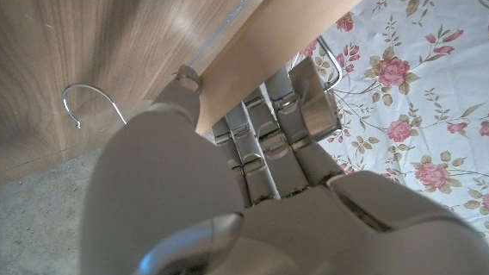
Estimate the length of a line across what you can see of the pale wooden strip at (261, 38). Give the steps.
Real span ≈ 2.9 cm
Edges: (246, 21), (283, 65)
Apparent span = √((283 - 246)² + (65 - 21)²) = 57 px
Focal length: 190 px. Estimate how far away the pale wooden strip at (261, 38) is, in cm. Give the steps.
Distance = focal length · real span / apparent span = 190 · 2.9 / 57 = 9.7 cm
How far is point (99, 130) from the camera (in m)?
0.582
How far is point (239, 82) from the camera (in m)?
0.115
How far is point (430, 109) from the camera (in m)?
0.407
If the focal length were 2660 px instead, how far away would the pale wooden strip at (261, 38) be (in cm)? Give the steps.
Distance = focal length · real span / apparent span = 2660 · 2.9 / 57 = 135.3 cm
